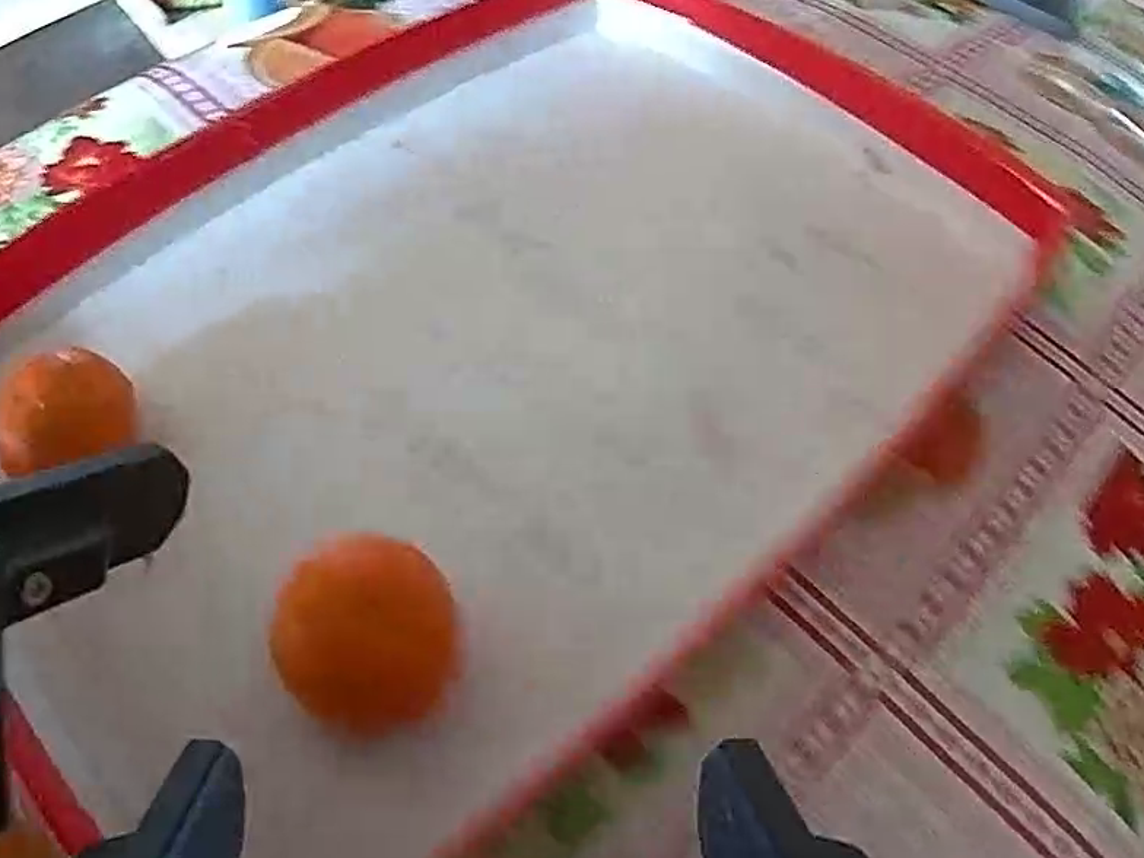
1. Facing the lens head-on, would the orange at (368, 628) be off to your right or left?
Right
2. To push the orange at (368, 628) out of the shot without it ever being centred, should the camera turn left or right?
Right
